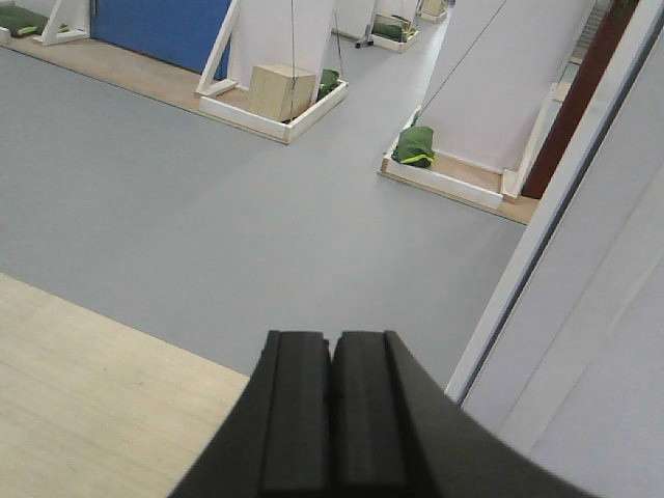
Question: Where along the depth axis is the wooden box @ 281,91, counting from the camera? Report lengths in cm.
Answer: 264

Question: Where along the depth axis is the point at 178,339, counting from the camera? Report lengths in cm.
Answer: 141

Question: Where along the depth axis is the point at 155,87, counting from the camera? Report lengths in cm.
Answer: 291

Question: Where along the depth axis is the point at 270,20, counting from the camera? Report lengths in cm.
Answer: 291

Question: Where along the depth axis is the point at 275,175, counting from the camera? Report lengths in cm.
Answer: 236

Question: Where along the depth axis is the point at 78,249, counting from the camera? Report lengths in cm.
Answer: 164

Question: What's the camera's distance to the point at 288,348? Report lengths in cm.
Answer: 10

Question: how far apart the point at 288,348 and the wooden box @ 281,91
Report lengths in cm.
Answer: 266

